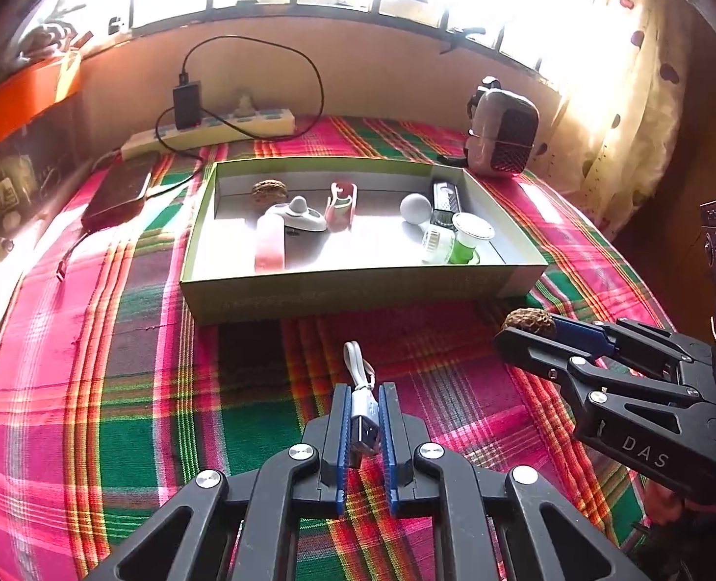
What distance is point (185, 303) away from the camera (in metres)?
0.165

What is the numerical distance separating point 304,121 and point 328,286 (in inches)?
16.03

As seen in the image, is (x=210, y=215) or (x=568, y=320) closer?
(x=568, y=320)

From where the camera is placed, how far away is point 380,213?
10.09 inches

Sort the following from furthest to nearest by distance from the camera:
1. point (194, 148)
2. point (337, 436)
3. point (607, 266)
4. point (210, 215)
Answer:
1. point (194, 148)
2. point (607, 266)
3. point (210, 215)
4. point (337, 436)

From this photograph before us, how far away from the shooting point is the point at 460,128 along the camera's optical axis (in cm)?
57.8

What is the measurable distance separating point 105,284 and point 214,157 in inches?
8.62

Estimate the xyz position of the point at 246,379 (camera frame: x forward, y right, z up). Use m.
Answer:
(0.140, -0.056, -0.044)

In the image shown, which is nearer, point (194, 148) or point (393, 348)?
point (393, 348)

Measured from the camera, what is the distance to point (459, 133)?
56.0 centimetres

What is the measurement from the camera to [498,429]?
139 mm

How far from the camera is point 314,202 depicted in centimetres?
25.3

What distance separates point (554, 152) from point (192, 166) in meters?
0.840

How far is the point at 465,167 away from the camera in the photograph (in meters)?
0.401

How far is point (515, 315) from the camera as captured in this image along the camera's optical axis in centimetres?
14.6

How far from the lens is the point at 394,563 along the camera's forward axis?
3.49 inches

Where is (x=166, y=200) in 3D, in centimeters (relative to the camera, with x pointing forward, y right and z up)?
(24.3, -18.5, 9.1)

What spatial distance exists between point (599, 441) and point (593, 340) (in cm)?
7.3

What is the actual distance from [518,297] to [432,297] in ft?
0.274

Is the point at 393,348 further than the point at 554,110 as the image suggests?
No

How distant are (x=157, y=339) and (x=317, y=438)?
124mm

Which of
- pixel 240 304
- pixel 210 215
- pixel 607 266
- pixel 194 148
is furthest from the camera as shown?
pixel 194 148

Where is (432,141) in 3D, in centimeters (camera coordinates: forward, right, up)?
(46.9, 12.7, 26.0)
